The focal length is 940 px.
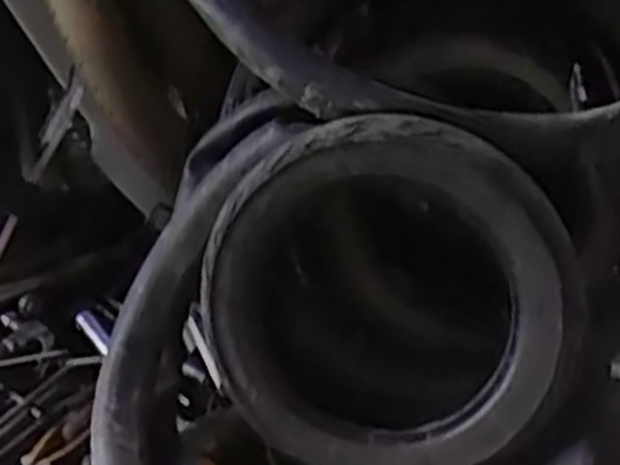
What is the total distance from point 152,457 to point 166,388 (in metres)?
0.120

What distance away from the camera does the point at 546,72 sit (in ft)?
3.527

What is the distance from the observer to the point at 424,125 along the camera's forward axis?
3.022ft

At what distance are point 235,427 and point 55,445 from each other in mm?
222

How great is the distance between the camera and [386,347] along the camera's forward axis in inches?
42.97

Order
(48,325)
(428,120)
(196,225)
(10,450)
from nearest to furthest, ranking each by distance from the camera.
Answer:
(428,120)
(196,225)
(10,450)
(48,325)

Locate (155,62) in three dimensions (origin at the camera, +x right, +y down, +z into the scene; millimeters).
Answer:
(-202, -223, 1242)

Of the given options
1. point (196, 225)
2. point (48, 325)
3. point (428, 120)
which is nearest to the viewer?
point (428, 120)

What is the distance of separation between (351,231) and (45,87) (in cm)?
54.4

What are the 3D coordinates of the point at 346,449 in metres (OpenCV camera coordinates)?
(0.038, 0.225, 0.976)

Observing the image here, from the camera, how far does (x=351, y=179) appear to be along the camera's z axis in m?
0.924

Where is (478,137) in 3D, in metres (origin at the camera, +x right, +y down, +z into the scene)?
(0.166, -0.094, 0.925)

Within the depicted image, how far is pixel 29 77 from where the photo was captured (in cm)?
129.3

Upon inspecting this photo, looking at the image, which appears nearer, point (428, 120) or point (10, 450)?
point (428, 120)

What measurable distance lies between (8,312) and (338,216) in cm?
56.1

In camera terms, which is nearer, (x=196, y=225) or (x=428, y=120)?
(x=428, y=120)

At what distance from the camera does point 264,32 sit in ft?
3.216

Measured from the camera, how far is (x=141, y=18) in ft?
3.912

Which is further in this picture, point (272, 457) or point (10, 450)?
point (10, 450)

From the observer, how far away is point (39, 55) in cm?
124.9

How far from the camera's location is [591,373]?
1.059 meters

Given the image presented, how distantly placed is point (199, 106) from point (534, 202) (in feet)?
1.680

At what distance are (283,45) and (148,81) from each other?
0.793 feet
